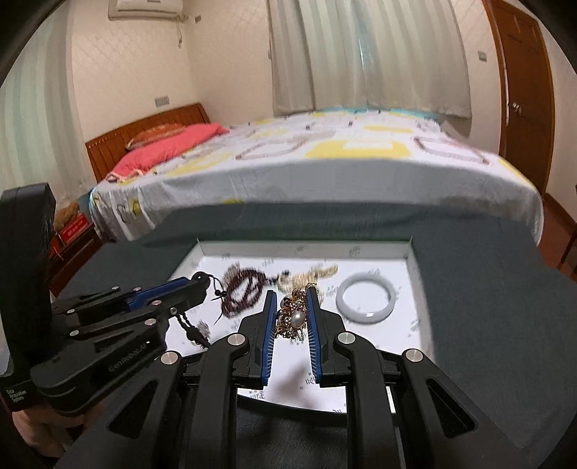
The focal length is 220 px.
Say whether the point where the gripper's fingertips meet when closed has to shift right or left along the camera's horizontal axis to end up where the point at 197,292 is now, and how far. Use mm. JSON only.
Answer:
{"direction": "left", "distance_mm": 74}

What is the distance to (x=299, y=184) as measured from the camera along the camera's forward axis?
1.621ft

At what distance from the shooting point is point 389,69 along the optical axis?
113.5cm

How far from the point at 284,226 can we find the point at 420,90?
5.364 ft

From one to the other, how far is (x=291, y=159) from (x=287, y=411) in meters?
0.49

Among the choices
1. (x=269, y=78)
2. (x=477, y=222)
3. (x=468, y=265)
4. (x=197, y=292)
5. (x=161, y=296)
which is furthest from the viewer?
(x=269, y=78)

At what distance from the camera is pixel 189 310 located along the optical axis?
0.864ft

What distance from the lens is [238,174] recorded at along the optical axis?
0.55 metres

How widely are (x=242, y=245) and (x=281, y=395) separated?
8.67 inches

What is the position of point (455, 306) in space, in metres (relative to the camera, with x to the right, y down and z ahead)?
(0.194, 0.076, 0.200)

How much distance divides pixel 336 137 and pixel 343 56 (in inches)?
48.30

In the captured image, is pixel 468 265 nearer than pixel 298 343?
No

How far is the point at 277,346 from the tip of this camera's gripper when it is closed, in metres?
0.11

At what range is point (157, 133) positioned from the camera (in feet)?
3.77

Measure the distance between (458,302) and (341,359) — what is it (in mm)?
230

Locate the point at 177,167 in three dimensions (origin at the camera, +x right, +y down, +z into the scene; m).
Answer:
(-0.481, -0.315, 0.813)

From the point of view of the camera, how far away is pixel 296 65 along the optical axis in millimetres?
1360

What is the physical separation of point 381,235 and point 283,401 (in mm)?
285

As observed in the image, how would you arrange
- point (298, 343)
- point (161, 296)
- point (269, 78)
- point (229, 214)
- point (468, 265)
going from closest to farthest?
point (161, 296) → point (298, 343) → point (468, 265) → point (229, 214) → point (269, 78)

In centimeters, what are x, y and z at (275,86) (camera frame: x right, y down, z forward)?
(-13.5, -132.8, 155.4)

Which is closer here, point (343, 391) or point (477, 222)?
point (343, 391)

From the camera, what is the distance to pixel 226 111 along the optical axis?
185.6 centimetres

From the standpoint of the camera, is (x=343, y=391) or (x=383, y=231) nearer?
(x=343, y=391)

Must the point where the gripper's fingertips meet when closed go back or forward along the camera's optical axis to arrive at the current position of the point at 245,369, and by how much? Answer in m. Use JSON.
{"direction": "back", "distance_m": 0.065}

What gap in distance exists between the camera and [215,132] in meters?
1.43

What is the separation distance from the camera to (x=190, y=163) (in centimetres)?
80.1

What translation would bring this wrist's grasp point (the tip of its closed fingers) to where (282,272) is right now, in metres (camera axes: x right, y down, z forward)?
(-0.013, 0.004, 0.161)
